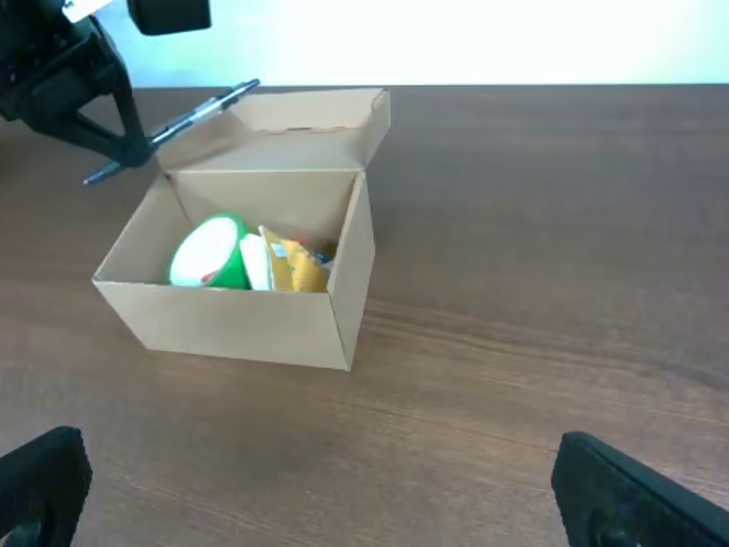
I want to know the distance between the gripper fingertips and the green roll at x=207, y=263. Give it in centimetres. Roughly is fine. 33 centimetres
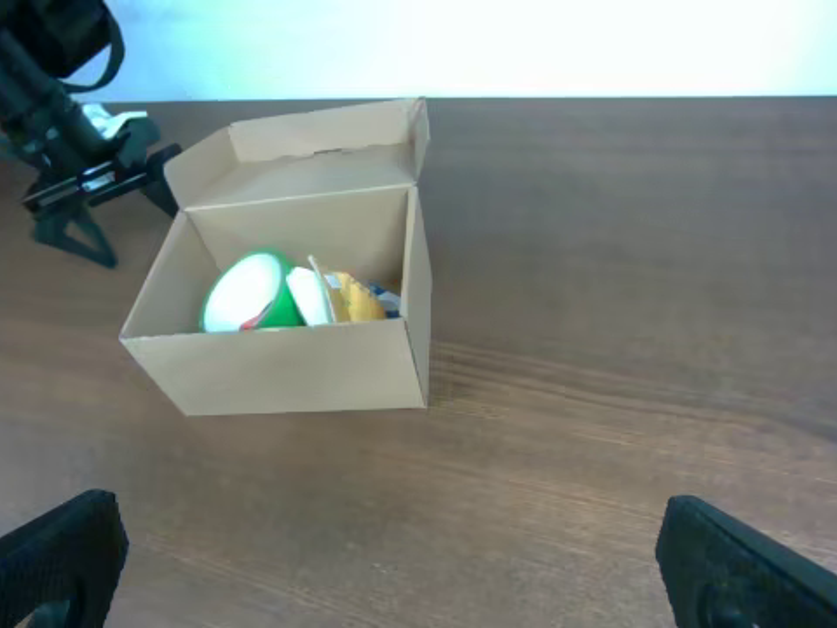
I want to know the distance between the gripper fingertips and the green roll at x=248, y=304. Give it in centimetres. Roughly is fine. 34 centimetres
